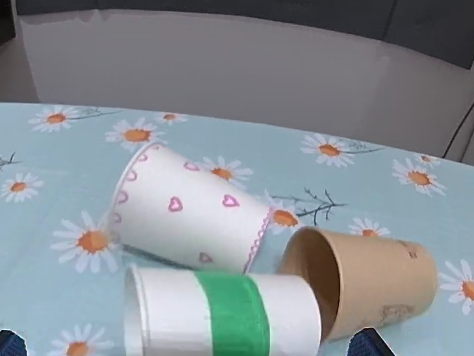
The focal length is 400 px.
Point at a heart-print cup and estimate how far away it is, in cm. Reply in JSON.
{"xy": [177, 213], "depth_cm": 23.4}
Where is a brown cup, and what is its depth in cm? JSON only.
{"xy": [365, 280], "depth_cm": 19.0}
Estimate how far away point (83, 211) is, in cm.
31.2
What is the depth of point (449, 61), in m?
0.742
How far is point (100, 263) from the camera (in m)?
0.272
